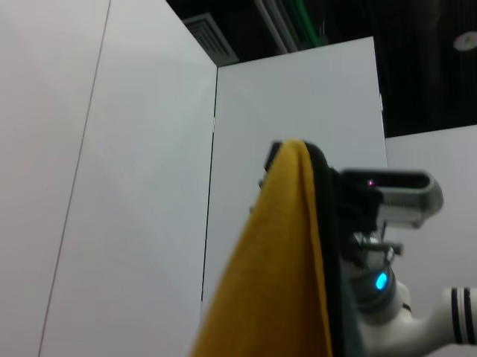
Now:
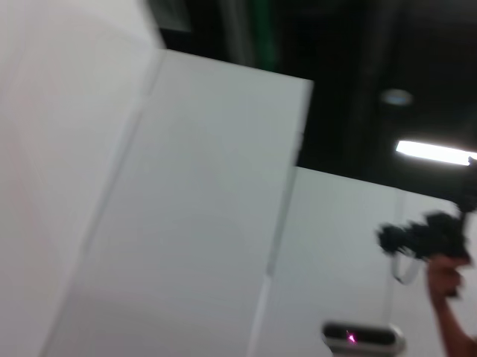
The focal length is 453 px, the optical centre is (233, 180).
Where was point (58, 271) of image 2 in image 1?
[201, 299]
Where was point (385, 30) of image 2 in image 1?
out of view
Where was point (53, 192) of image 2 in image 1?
[173, 223]
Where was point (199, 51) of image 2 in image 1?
hidden
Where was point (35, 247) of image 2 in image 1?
[173, 280]
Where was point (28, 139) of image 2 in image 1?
[137, 178]
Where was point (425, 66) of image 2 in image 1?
out of view
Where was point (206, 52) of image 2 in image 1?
hidden
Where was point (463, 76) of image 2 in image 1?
out of view
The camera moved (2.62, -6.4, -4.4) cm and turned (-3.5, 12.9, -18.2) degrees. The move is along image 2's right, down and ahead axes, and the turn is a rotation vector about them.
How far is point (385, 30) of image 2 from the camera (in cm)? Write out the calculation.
In image 1: out of view, so can't triangulate
Estimated depth ≈ 296.3 cm
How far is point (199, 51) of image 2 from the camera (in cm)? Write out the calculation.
In image 1: hidden, so can't triangulate
Estimated depth ≈ 366.7 cm
